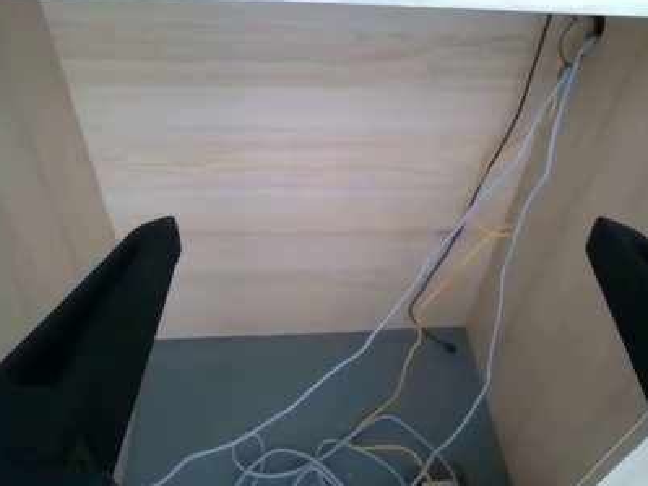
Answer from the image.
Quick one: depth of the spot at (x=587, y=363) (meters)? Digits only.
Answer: 0.801
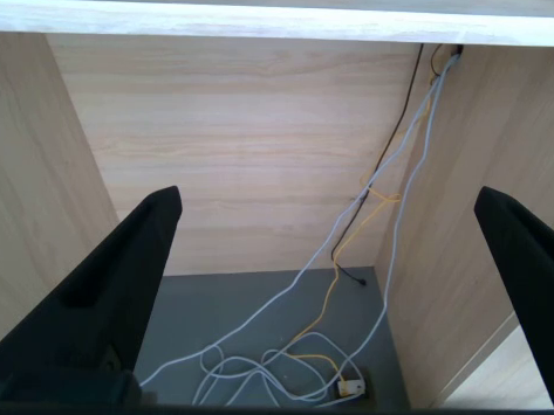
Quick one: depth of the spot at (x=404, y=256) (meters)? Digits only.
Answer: 1.012
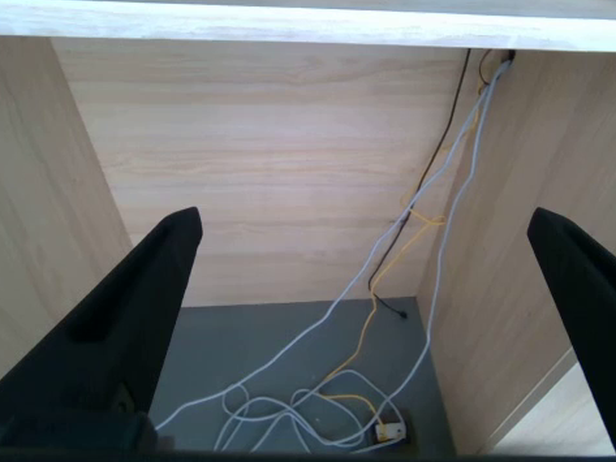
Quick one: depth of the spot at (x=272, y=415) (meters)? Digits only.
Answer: 1.057
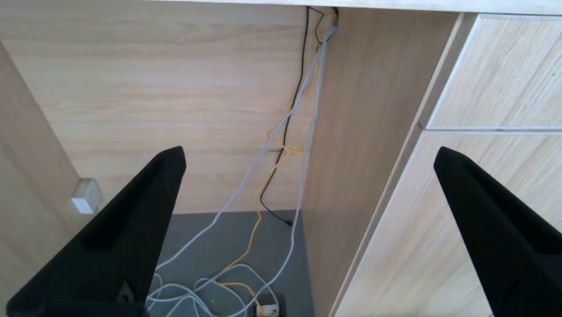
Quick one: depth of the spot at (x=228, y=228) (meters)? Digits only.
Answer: 1.215
